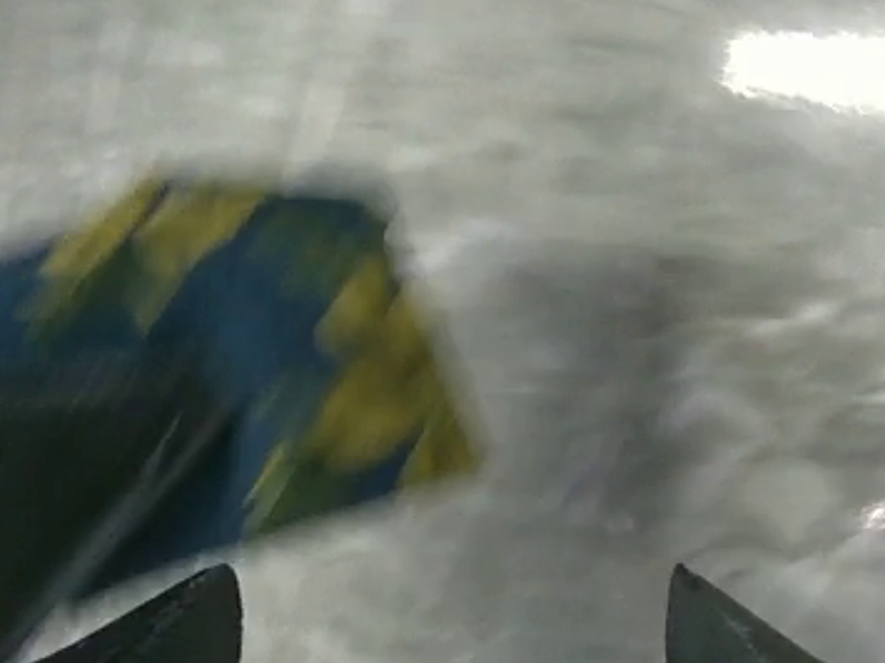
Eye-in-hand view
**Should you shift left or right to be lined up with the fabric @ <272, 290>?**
left

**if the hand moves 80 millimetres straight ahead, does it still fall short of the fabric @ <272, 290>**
no

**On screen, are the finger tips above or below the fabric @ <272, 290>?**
below

